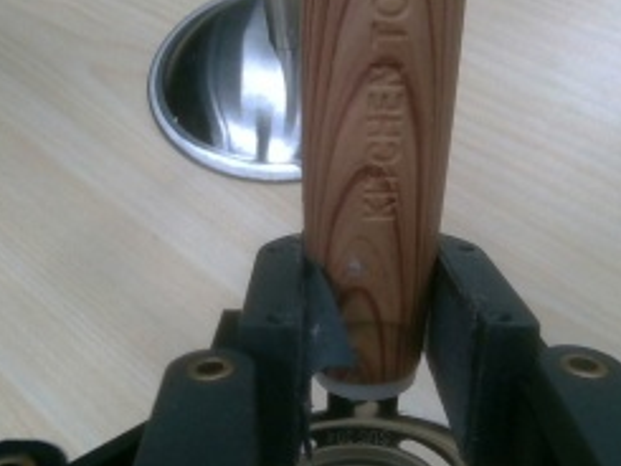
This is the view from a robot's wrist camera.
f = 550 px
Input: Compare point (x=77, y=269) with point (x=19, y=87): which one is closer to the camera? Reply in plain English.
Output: Of point (x=77, y=269) and point (x=19, y=87), nearest the camera position is point (x=77, y=269).
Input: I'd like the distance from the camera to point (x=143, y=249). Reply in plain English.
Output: Point (x=143, y=249) sits 23.9 centimetres from the camera.
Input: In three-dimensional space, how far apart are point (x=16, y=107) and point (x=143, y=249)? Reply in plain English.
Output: A string stretched from point (x=16, y=107) to point (x=143, y=249) would measure 12.0 centimetres.
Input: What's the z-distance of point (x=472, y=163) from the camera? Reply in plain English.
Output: In this image, the depth of point (x=472, y=163) is roughly 25.0 centimetres.
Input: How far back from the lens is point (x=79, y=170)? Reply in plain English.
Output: Point (x=79, y=170) appears at a camera distance of 26.4 centimetres.
